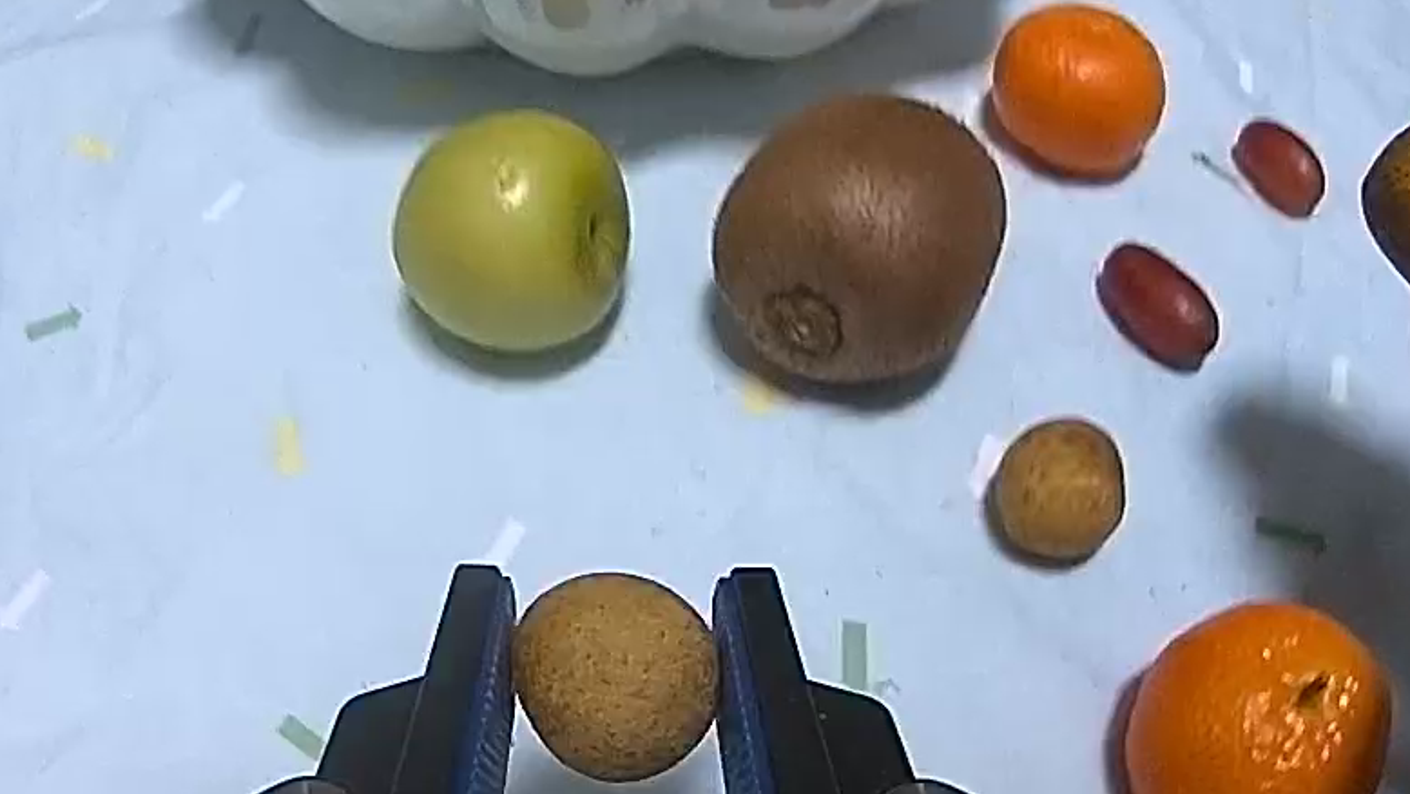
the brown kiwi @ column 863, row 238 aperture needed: 52 millimeters.
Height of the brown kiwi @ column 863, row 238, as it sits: 44 millimeters.
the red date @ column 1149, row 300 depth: 222 millimeters.
